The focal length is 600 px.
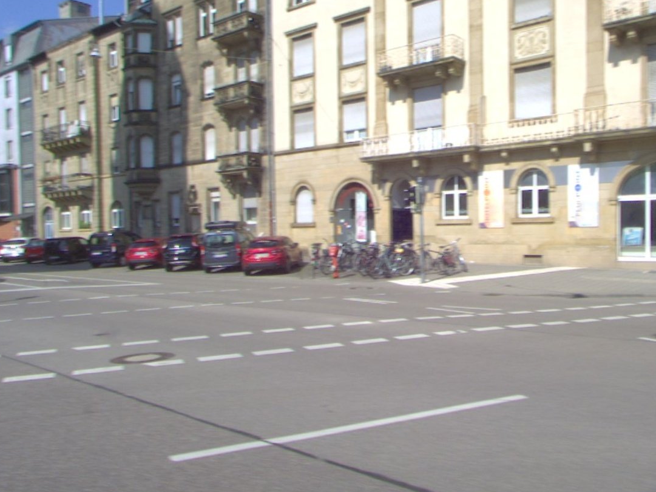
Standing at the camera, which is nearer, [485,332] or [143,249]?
[485,332]

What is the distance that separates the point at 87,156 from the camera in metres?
47.8

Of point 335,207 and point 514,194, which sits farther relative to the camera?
point 335,207

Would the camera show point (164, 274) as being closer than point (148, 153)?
Yes

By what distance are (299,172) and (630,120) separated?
17078 mm

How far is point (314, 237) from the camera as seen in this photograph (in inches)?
1214

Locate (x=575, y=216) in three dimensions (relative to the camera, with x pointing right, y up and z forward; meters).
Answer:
(9.11, 1.03, 20.96)

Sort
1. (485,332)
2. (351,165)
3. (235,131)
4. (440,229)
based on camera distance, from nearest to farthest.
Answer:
(485,332) → (440,229) → (351,165) → (235,131)

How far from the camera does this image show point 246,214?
115 feet

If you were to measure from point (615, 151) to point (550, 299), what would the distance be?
838 centimetres

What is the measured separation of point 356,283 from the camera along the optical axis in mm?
19945

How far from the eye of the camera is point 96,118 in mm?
46109

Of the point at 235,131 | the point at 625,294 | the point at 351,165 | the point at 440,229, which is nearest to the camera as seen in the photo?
the point at 625,294

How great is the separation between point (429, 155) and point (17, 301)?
15.3 metres

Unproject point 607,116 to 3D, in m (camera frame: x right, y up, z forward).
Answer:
(9.76, 4.38, 19.77)

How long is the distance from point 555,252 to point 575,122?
15.3ft

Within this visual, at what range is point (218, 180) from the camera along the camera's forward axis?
36.4m

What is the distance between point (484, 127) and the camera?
2336 centimetres

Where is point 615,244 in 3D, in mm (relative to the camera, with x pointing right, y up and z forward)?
(10160, 49, 19995)

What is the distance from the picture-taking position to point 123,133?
1741 inches

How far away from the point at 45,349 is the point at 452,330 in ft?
19.6

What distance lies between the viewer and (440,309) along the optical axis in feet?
41.4

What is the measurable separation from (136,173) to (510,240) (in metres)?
27.1
